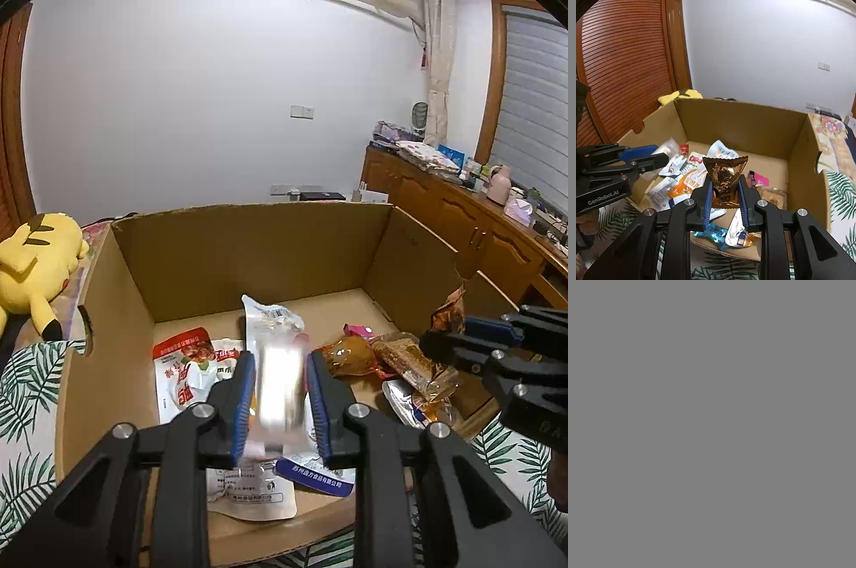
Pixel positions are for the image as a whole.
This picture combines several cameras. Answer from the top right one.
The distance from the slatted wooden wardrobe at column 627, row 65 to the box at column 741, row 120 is 81 centimeters.
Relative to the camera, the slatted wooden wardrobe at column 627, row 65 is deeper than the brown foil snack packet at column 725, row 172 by 48 centimeters.
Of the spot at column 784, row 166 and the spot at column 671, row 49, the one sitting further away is the spot at column 671, row 49.
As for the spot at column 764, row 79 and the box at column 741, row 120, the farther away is the spot at column 764, row 79.
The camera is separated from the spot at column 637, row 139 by 23 centimeters.
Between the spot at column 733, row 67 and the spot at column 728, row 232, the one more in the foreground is the spot at column 728, row 232.
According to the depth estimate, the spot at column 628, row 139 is 21 centimeters from the camera.
